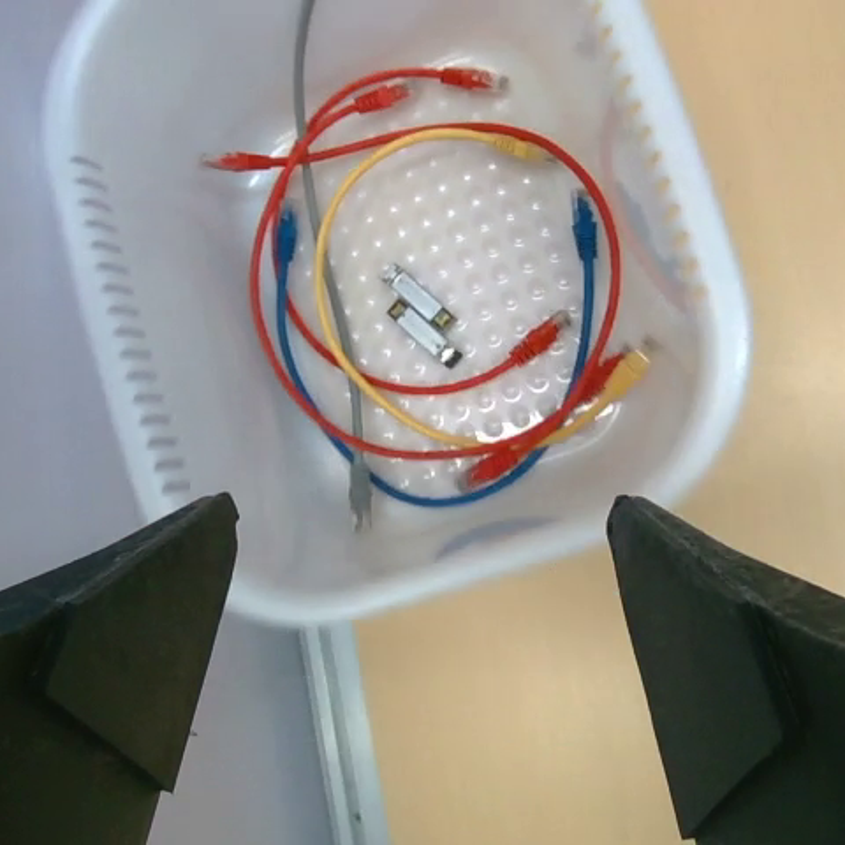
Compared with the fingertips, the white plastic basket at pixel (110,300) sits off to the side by 16.5 centimeters left.
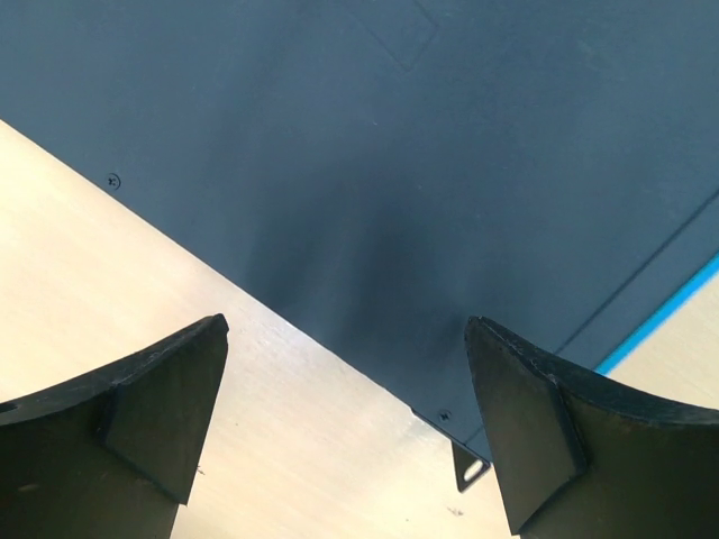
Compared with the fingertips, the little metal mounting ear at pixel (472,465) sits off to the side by 5.4 centimeters right.
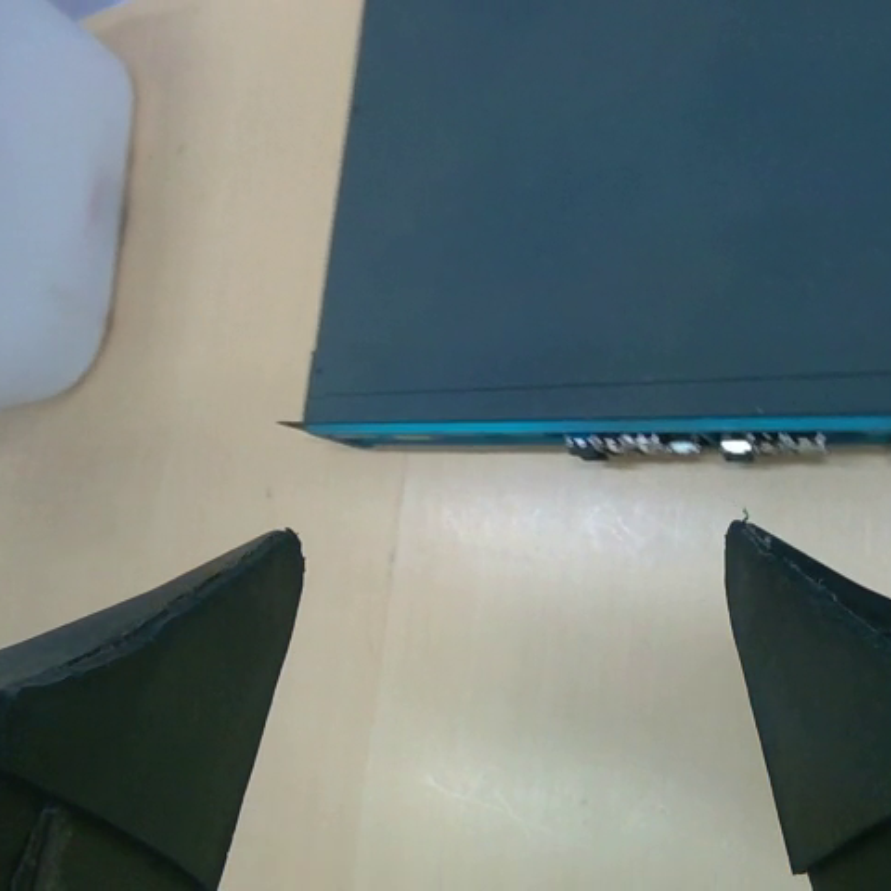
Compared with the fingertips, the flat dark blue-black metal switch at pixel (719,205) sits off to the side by 8.4 centimeters right.
